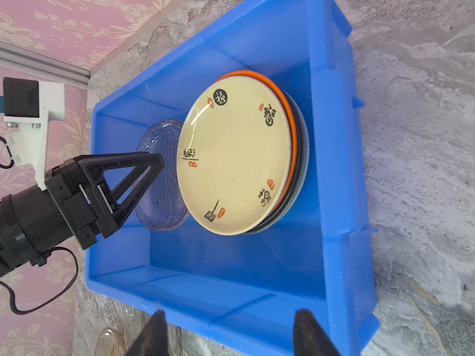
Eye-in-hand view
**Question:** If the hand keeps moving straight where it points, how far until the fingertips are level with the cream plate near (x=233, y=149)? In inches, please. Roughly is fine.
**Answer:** 8 in.

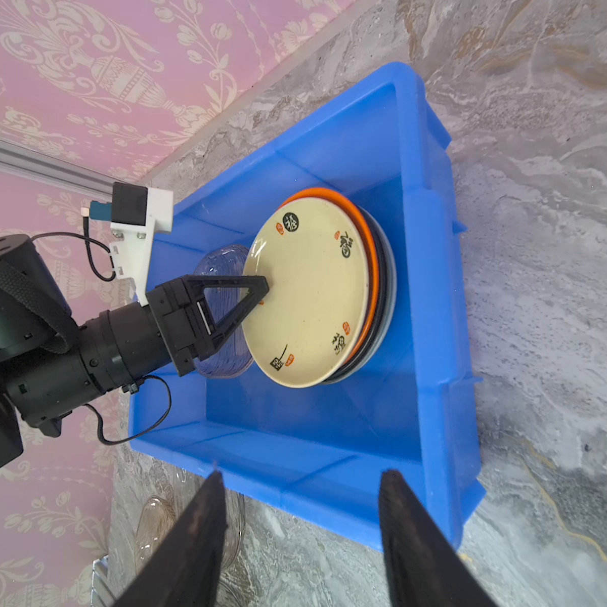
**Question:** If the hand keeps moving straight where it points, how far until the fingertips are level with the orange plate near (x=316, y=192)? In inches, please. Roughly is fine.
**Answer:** 9 in.

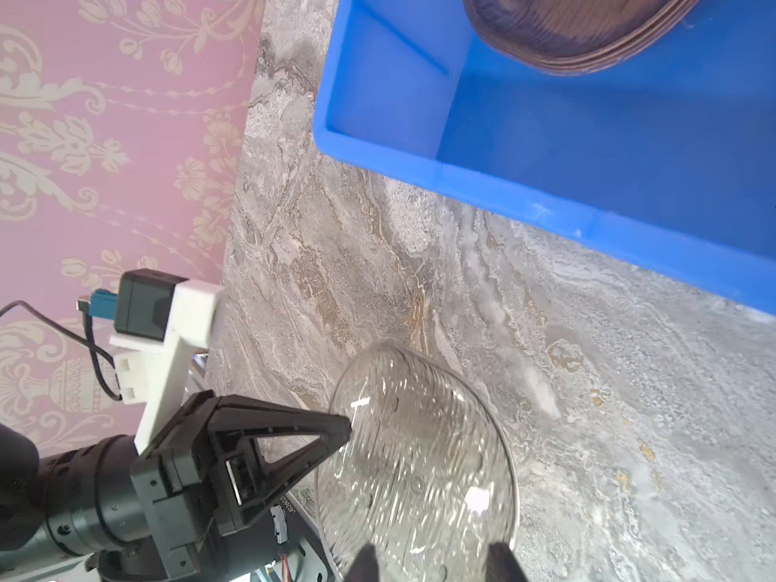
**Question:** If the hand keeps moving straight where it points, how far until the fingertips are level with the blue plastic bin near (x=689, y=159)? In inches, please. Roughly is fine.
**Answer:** 6 in.

